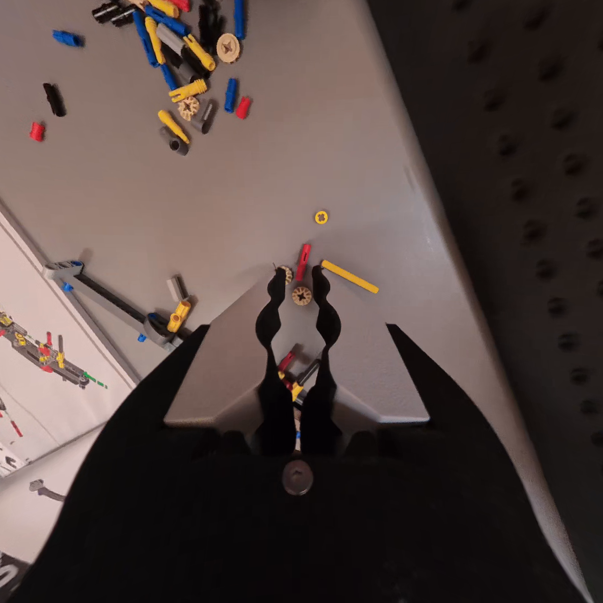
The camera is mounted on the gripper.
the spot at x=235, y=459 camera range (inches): 2.1
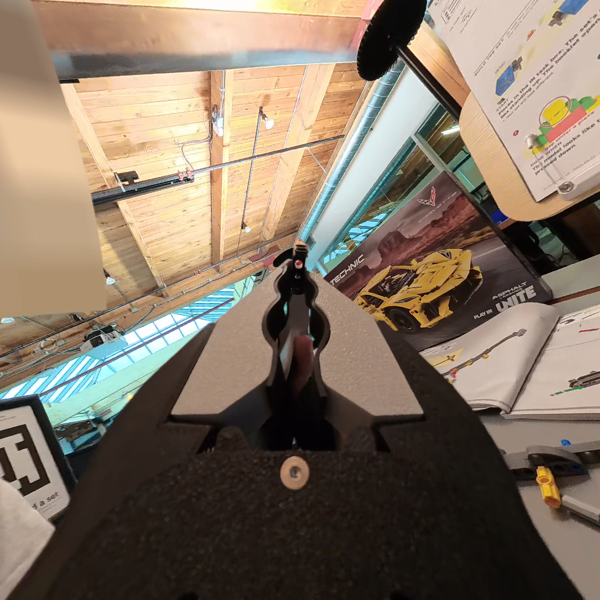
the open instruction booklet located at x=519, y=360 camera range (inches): 10.3
